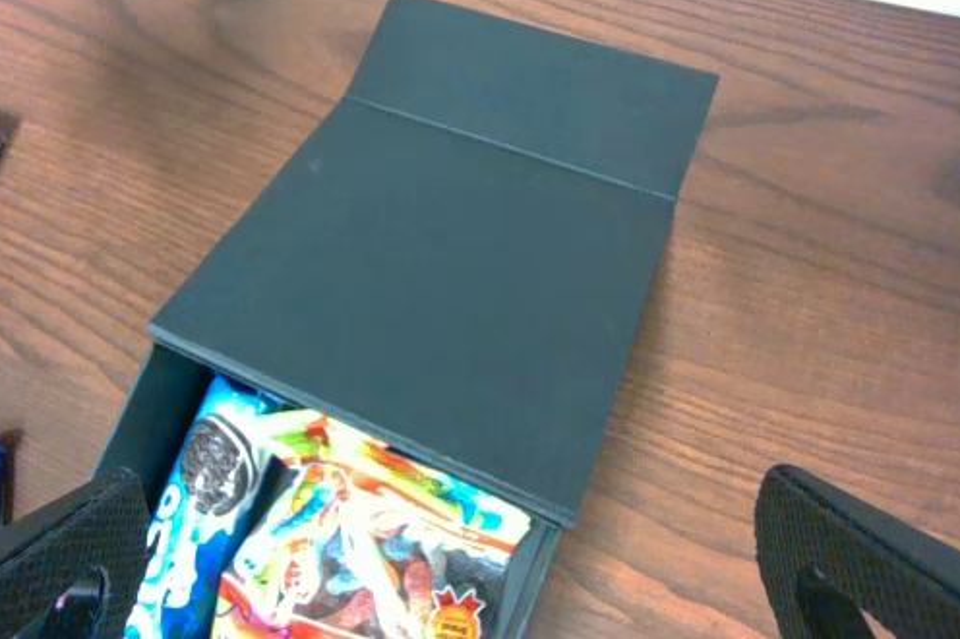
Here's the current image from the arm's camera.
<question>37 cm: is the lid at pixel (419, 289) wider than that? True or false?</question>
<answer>False.</answer>
